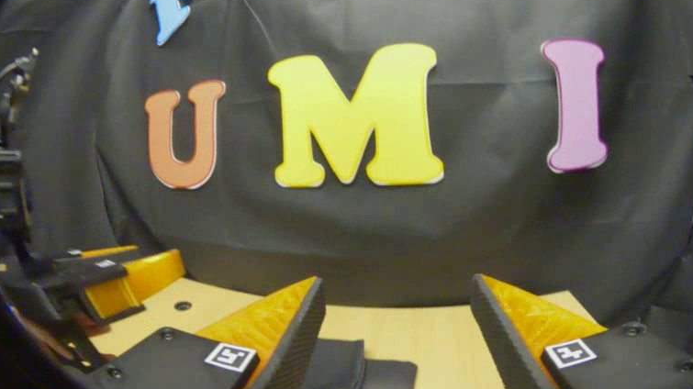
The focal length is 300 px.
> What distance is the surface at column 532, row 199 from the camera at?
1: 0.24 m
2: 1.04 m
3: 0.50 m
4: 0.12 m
3
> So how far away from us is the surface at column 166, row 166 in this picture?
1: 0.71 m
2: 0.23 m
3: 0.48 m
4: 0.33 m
1
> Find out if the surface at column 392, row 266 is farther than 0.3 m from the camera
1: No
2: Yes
2
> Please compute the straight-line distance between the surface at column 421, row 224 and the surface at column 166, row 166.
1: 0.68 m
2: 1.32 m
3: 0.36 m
1
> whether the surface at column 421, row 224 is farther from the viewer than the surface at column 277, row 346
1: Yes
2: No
1
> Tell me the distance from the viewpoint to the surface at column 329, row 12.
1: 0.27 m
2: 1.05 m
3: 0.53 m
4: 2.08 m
3
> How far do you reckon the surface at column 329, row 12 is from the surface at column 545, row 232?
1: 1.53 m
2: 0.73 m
2
